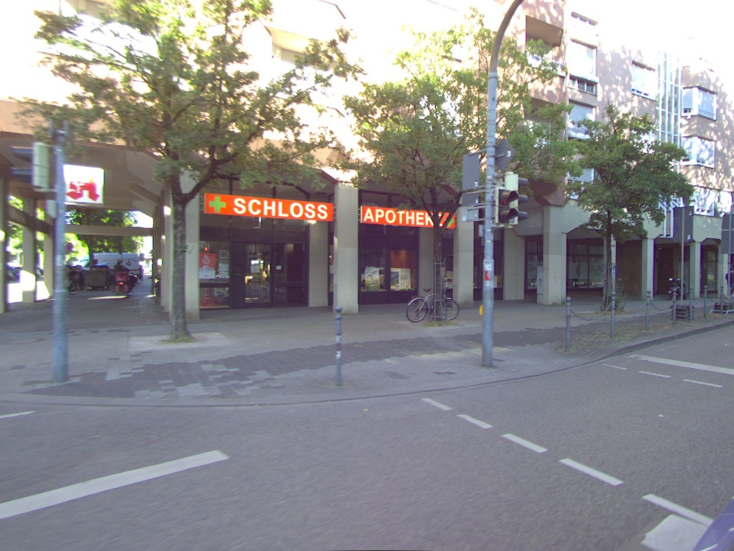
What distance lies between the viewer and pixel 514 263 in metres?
21.9

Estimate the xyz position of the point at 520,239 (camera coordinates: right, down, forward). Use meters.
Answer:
(7.52, -1.68, 22.01)

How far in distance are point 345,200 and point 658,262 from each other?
22248 mm

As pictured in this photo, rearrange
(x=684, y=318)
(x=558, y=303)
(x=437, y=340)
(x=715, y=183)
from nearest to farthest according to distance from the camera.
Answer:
(x=437, y=340), (x=684, y=318), (x=558, y=303), (x=715, y=183)

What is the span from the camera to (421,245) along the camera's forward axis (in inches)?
765

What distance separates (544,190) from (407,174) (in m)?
8.96

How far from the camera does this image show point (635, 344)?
370 inches

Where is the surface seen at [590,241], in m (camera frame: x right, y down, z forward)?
(12.11, -1.78, 24.30)

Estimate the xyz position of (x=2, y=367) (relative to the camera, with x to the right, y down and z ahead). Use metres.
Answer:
(-5.54, 1.35, 7.14)

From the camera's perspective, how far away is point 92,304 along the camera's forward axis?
17.2 m

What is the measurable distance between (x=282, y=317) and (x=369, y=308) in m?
3.67

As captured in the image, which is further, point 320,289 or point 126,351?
point 320,289

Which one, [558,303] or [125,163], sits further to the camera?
[558,303]

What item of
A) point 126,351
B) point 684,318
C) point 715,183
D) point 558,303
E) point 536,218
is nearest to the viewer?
point 126,351

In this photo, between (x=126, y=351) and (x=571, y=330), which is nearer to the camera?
(x=126, y=351)

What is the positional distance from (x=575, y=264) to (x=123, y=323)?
829 inches

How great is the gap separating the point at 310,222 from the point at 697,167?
73.1ft

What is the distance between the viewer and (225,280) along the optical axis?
16004 mm

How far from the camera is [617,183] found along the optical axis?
48.9ft

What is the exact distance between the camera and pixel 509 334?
10573 millimetres

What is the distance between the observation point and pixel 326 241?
17432 millimetres

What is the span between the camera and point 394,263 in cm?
1965

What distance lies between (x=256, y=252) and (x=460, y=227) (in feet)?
36.6
